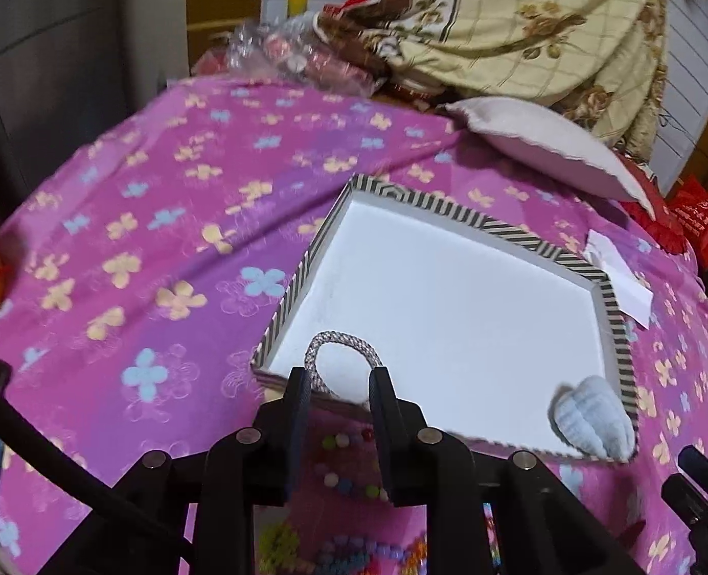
Camera-wise, point (226, 448) or point (227, 277), which is closer?
Answer:
Point (226, 448)
Camera-wise, point (388, 238) or point (435, 54), which is closer?
Answer:
Point (388, 238)
Camera-wise, point (122, 456) or point (333, 122), which is closer?
Answer:
Point (122, 456)
Find the depth of point (472, 75). I need it in cm. Round it. Spell it out.
Answer:
Sixty-three centimetres
What is the Euclidean distance between point (472, 75) and point (227, 277)? I need it in cm. Round it. Spell it out.
Answer:
Seventy-eight centimetres
Say how far point (388, 238) is from point (435, 54). I need it in cm. Round it. Spell it out.
Answer:
Sixty-five centimetres
